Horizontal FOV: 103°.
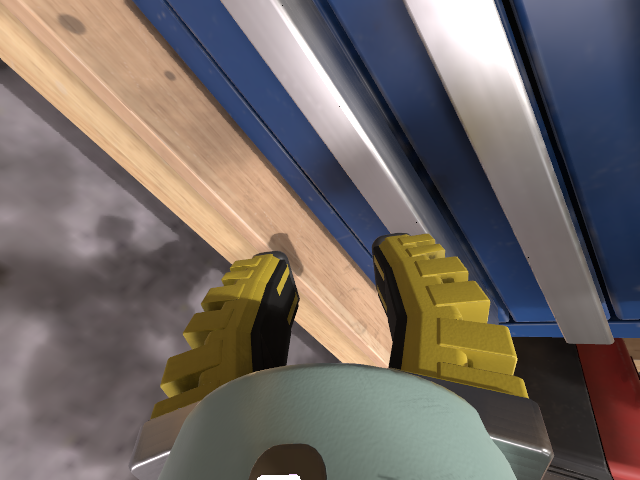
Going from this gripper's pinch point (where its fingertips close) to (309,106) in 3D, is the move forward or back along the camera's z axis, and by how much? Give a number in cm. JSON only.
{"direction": "forward", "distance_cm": 2.3}

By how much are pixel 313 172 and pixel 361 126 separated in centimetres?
7.9

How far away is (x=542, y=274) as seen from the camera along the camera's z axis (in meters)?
0.154

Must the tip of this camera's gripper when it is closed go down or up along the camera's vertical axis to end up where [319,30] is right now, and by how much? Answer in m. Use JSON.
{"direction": "up", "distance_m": 0.128}

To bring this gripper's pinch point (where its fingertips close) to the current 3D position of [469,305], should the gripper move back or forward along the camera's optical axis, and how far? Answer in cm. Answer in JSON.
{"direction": "back", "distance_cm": 4.6}

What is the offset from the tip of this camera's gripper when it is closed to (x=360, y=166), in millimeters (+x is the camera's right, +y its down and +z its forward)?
(18, -64, 36)

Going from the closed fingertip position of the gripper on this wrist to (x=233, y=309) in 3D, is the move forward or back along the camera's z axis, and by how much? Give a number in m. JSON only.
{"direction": "back", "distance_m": 0.029}

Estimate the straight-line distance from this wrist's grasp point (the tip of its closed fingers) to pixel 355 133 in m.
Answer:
0.083

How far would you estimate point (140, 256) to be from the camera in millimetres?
349

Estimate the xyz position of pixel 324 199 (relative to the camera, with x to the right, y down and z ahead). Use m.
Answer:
(0.004, -0.036, 0.229)

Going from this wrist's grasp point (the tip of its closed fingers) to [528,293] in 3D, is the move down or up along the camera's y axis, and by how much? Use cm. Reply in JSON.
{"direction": "down", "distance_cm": 2.4}

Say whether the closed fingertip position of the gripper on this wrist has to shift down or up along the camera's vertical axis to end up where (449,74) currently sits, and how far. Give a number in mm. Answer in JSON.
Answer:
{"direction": "up", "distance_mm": 89}

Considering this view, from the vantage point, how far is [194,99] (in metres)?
0.188

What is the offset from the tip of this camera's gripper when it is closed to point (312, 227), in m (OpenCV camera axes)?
(-0.013, -0.032, 0.124)

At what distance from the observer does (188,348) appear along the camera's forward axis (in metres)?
0.361

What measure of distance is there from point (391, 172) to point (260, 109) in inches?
4.40

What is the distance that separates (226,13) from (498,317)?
1.054 feet

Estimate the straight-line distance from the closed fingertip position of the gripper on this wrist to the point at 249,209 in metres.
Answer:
0.110

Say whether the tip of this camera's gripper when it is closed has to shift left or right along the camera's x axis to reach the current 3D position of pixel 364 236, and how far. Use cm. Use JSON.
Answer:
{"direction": "right", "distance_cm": 3.5}

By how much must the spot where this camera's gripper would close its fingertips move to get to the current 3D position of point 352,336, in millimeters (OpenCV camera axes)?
(26, 75, 135)
